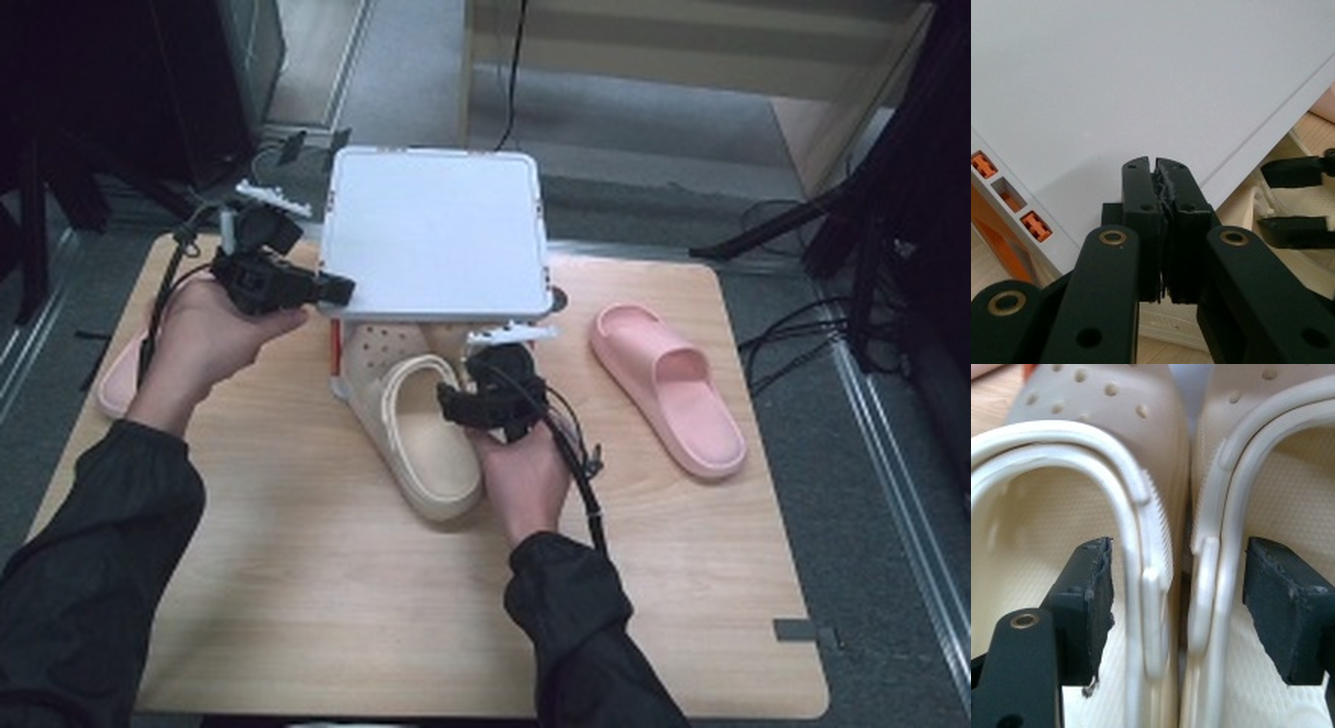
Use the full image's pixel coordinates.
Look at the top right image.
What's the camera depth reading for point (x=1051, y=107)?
11.9 cm
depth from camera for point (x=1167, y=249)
8.3 cm
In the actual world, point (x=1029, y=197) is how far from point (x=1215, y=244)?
6.0 cm
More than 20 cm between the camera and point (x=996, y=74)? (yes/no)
no
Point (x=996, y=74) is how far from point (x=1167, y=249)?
9.1 cm
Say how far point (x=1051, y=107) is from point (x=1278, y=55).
11.9 cm
